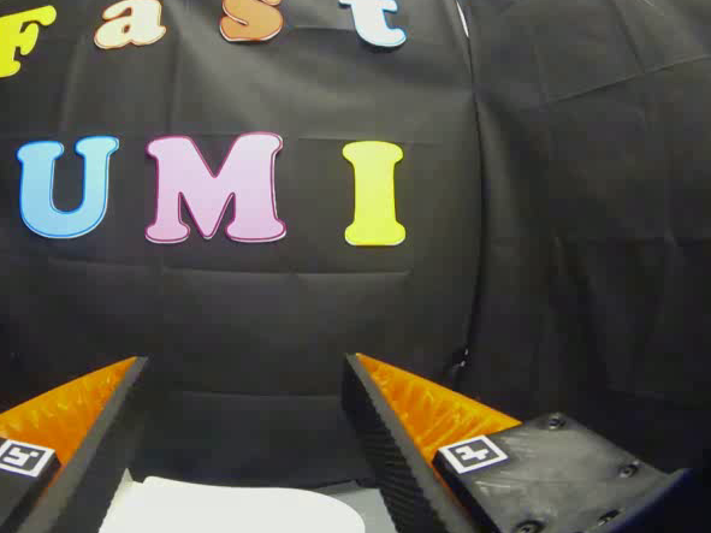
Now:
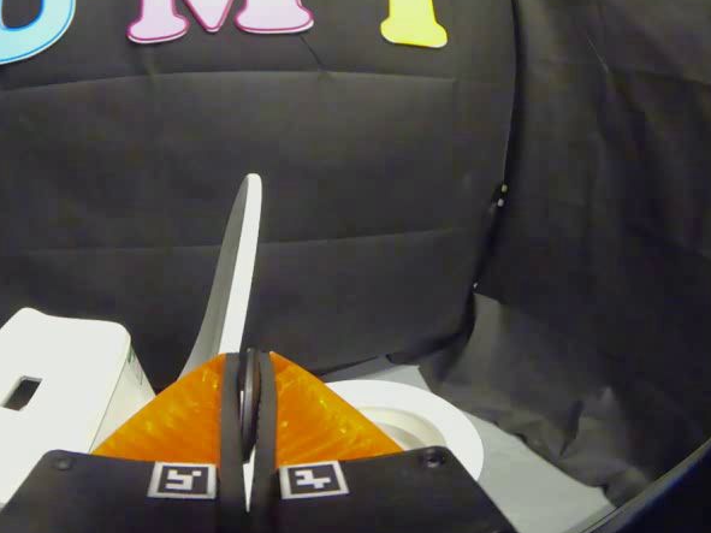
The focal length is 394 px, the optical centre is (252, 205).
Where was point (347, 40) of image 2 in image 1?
[314, 245]
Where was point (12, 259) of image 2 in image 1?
[44, 374]
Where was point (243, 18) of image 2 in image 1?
[231, 229]
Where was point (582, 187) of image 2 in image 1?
[530, 351]
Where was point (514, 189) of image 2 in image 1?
[473, 352]
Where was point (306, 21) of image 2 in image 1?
[280, 232]
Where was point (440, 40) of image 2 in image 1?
[398, 237]
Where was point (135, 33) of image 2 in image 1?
[150, 233]
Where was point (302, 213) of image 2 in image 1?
[271, 379]
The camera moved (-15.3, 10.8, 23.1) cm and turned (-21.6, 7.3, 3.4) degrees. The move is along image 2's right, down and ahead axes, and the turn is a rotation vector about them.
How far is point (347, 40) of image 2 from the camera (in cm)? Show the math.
In image 1: (314, 245)
Lens distortion: too large to triangulate
Depth ≈ 66.3 cm
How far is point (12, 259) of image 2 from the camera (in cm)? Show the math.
In image 1: (44, 374)
Lens distortion: too large to triangulate
Depth ≈ 69.3 cm
